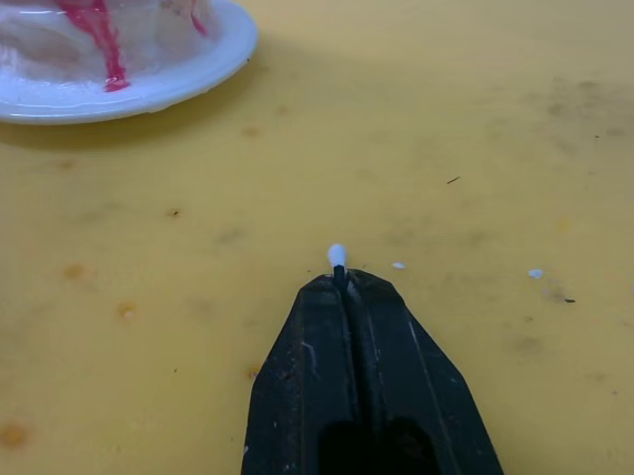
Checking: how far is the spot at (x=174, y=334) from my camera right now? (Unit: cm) 9.6 cm, roughly.
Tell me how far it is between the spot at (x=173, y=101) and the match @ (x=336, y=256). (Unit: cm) 8.0 cm
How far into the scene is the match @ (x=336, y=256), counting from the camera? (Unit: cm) Maybe 11.4 cm.
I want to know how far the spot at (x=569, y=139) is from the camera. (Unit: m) Roughly 0.160 m from the viewpoint.
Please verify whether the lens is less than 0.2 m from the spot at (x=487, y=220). Yep.
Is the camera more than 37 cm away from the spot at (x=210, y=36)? Nope.
